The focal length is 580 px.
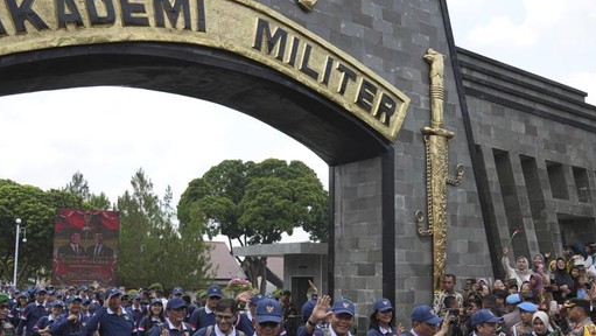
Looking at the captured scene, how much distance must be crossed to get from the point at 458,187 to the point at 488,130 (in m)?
6.64

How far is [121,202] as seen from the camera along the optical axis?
118 feet

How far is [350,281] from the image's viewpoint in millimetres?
12946

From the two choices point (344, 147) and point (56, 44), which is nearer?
point (56, 44)

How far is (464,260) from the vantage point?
1317 cm

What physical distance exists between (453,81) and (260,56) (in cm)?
542

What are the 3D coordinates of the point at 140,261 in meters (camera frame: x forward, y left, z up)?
(33.95, 9.28, -5.53)

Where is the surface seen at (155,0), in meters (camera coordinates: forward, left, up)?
(9.66, 2.35, 2.76)

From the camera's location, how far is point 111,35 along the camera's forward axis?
913 cm

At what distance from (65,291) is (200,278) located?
13.8 m

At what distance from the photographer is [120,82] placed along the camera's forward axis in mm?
10833

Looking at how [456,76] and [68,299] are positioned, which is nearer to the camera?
[456,76]

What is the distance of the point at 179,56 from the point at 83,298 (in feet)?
26.1

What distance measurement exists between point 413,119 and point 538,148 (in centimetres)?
982

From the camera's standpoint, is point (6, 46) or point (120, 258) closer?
point (6, 46)

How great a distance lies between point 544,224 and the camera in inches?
817

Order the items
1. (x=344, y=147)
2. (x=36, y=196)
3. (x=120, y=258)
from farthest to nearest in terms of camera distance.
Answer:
(x=36, y=196)
(x=120, y=258)
(x=344, y=147)

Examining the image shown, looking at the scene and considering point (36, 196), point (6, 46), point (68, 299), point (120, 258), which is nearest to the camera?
point (6, 46)

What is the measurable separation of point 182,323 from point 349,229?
5944 millimetres

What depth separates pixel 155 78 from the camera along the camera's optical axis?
423 inches

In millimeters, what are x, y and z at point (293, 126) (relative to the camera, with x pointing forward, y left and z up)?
(12904, 106, 908)

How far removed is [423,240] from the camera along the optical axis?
41.4 ft

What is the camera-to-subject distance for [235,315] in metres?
7.01
